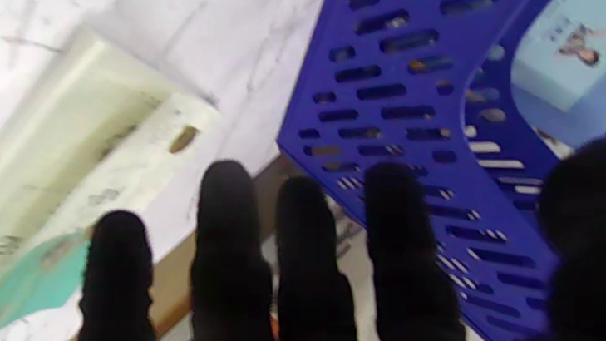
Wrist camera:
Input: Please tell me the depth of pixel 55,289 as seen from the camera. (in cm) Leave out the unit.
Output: 34.4
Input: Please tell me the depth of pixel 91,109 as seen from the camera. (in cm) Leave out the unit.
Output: 24.9
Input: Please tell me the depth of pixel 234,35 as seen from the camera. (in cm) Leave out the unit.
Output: 31.5
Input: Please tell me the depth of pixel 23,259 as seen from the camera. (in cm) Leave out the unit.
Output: 28.8
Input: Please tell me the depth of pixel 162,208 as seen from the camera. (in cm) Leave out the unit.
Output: 40.2
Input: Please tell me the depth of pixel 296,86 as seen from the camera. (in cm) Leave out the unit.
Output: 42.2
